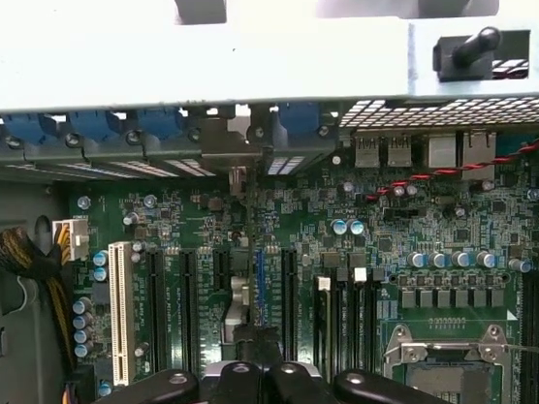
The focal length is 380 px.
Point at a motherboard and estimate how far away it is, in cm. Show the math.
Position in the image: (398, 284)
Opposite edges: (87, 259), (524, 290)
Span in the image = √((524 - 87)² + (290 - 259)²) = 438 px
Physical span ≈ 26.6 cm
Distance = focal length · physical span / span in the image = 380 · 26.6 / 438 = 23.1 cm
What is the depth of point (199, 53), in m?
0.08
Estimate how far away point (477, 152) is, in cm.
19.5
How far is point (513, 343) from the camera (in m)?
0.23
